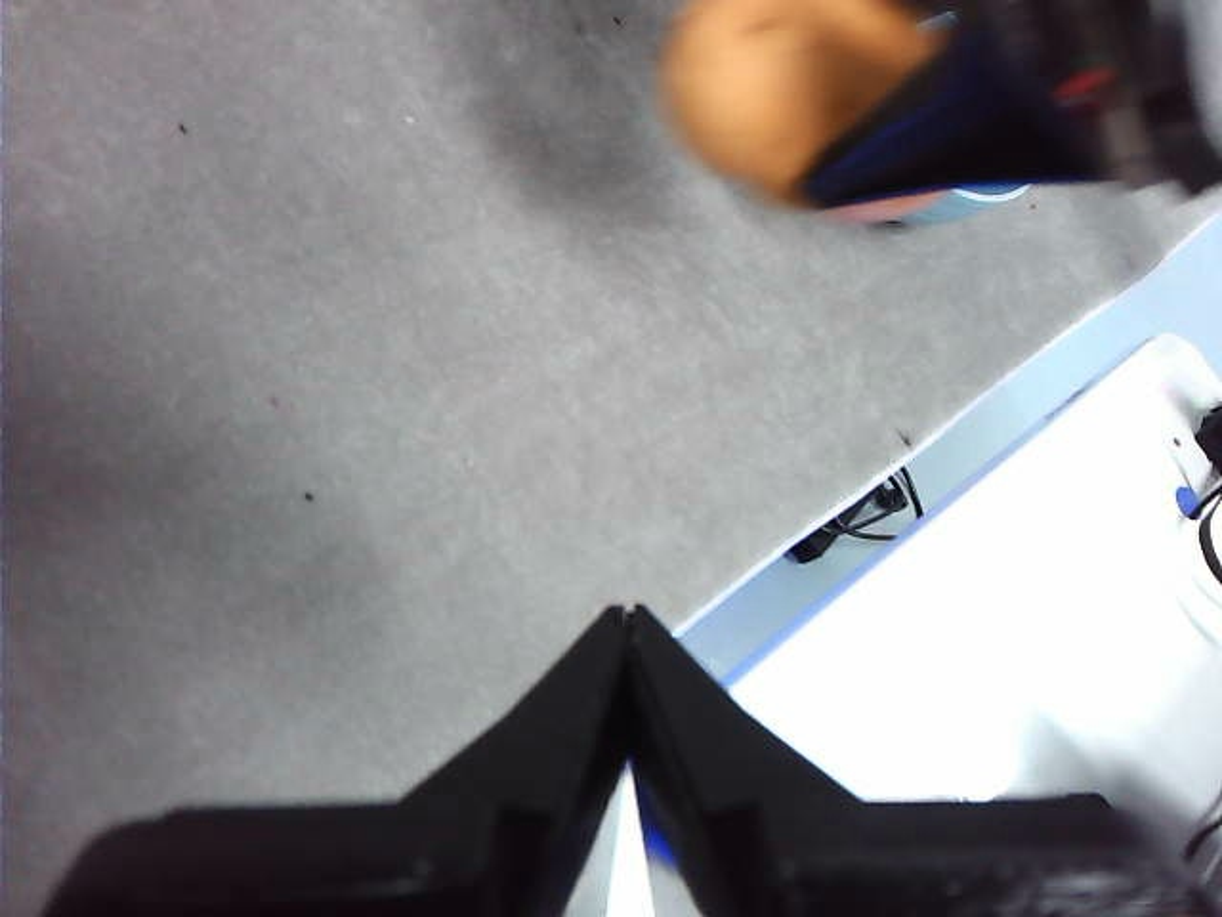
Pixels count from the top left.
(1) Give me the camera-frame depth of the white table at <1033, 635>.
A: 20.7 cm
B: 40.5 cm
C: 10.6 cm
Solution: B
